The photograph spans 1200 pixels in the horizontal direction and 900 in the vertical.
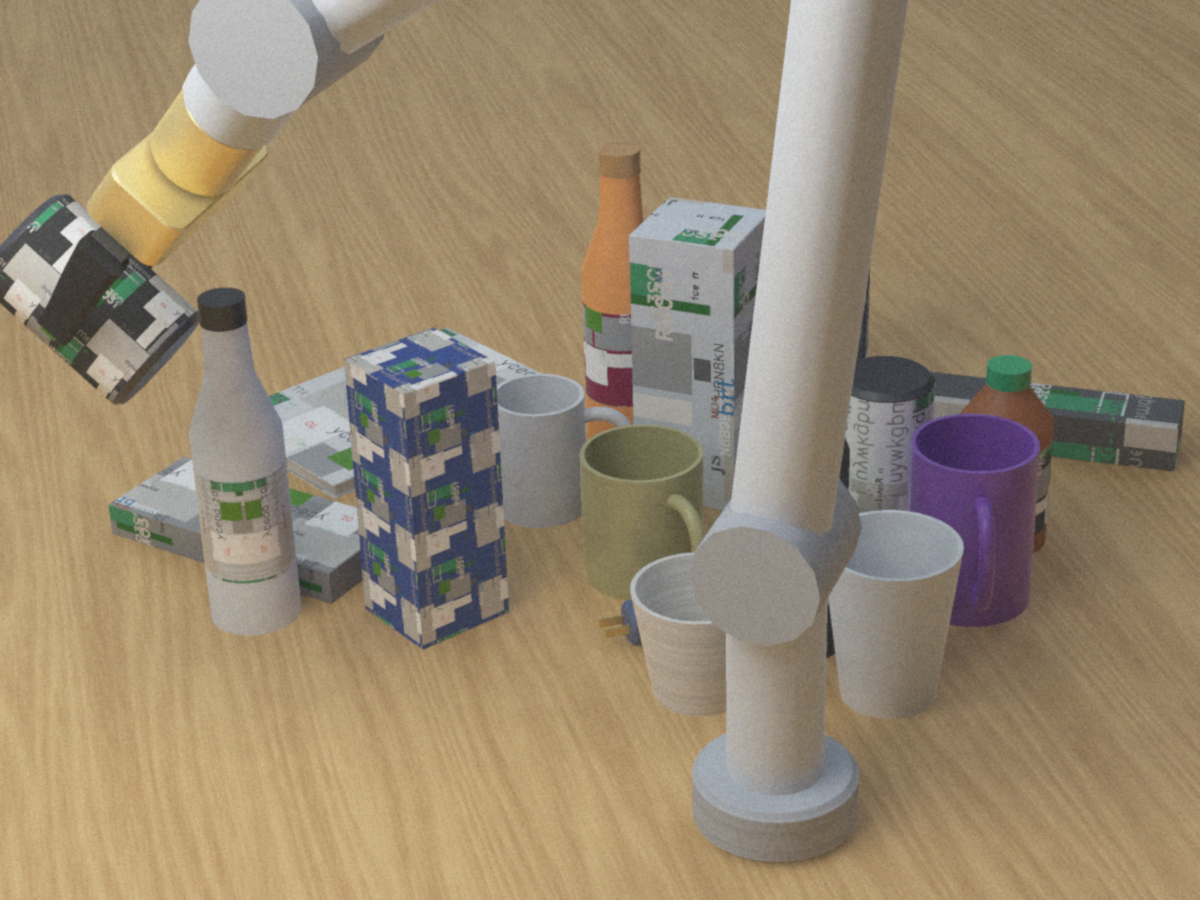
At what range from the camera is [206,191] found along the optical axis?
1.304 metres

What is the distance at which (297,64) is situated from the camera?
3.938 ft

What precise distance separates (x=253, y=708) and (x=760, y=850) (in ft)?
1.156

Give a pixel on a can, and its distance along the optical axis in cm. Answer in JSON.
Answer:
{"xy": [119, 319], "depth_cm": 138.2}

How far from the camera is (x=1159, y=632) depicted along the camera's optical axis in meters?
1.560

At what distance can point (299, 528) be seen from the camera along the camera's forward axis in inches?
65.41

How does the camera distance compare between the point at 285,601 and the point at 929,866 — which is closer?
the point at 929,866

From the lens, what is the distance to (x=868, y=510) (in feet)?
5.389

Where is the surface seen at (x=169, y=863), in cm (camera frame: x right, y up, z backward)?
(-24.6, -23.6, -137.6)

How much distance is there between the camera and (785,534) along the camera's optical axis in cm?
126.7

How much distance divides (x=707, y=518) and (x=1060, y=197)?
2.208 ft

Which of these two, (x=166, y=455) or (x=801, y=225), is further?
(x=166, y=455)

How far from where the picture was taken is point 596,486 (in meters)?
1.585

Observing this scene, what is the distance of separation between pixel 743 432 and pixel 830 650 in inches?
12.39

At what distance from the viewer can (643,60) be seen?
2584 mm

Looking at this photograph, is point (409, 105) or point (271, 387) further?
point (409, 105)

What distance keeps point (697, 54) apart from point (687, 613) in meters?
1.193

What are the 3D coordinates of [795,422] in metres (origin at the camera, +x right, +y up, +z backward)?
(0.101, 0.014, -1.242)

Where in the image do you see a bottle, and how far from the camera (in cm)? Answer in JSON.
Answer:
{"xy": [241, 479], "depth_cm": 153.4}
